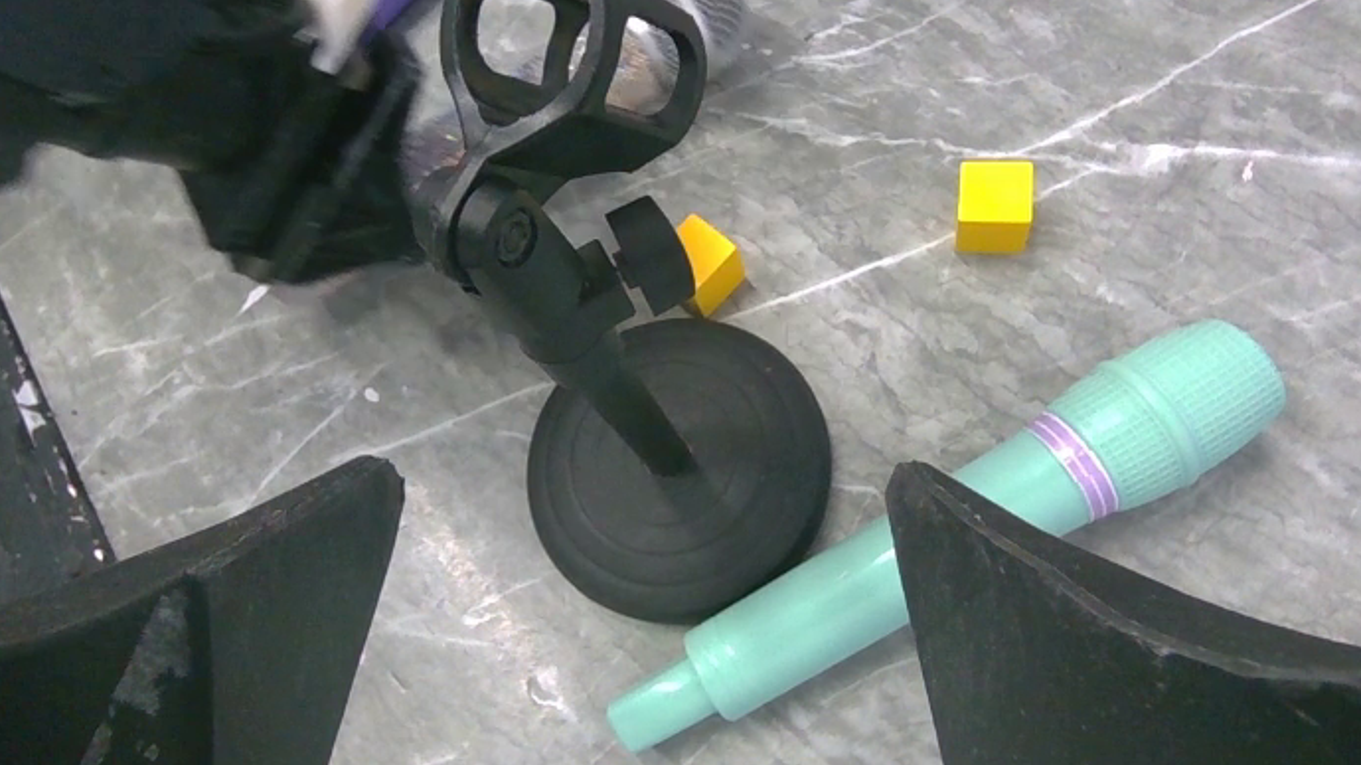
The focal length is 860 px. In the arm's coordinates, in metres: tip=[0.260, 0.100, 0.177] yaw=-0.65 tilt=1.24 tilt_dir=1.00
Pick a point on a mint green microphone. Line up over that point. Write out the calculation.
Mint green microphone: pixel (840, 603)
Where the gripper would land: (758, 586)
Gap right in the picture ~ 0.027 m
Gap up in the picture ~ -0.007 m
Picture right, in the arm's axes = (cos(yaw), sin(yaw)) = (cos(-0.65), sin(-0.65)) = (0.796, -0.605)
Picture up, in the arm's axes = (-sin(yaw), cos(yaw)) = (0.605, 0.796)
Move = gap right * picture right + gap up * picture up = 0.027 * (0.796, -0.605) + (-0.007) * (0.605, 0.796) = (0.017, -0.022) m
New position = tip + move = (0.260, 0.100) + (0.017, -0.022) = (0.277, 0.078) m
Distance to move = sqrt(0.017**2 + (-0.022)**2) = 0.028 m
Lined up already (within 0.02 m)? 0.028 >= 0.02, so no
